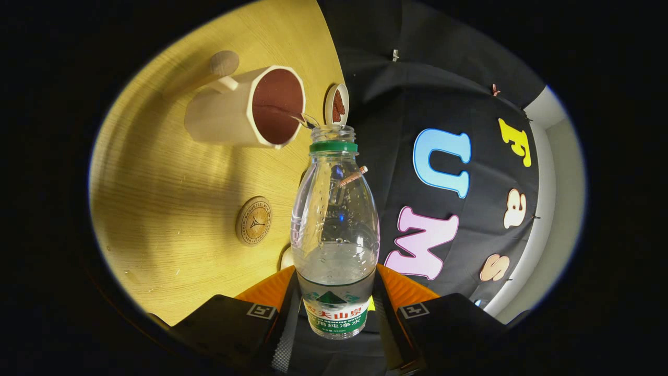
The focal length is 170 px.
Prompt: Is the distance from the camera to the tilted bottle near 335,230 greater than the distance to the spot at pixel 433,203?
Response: No

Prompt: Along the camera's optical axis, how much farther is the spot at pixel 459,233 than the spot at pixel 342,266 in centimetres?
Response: 53.1 centimeters

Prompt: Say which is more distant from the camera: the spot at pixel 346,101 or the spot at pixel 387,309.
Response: The spot at pixel 346,101

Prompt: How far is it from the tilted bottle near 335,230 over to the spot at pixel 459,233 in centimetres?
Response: 78.8 centimeters

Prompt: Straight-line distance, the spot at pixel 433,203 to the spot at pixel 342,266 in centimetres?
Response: 67.9 centimeters

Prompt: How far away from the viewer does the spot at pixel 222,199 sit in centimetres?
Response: 19.0 centimeters

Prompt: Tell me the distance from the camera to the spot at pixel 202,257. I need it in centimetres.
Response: 15.3 centimeters

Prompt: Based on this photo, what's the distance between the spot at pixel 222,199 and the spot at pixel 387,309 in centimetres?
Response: 22.8 centimeters

